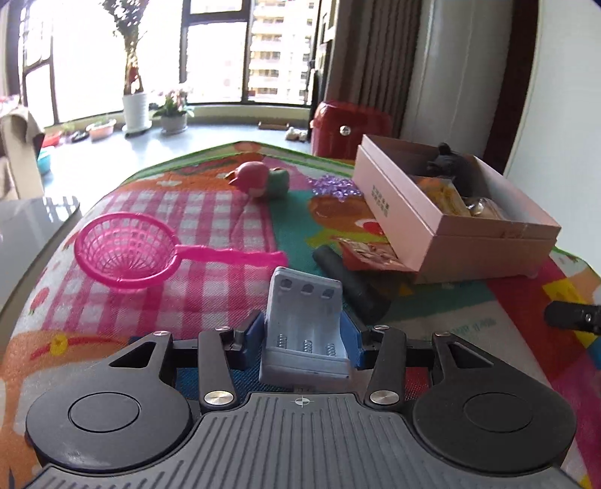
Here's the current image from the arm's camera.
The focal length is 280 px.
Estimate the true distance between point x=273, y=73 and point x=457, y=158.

2.82 meters

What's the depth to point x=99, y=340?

0.14 meters

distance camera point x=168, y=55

2.22 meters

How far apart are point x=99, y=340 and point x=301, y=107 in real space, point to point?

2.89 meters

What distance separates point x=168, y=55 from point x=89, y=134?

1.21 meters

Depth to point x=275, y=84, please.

2.59 meters

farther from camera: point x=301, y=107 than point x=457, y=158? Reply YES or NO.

YES

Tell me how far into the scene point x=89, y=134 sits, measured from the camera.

2.24 meters

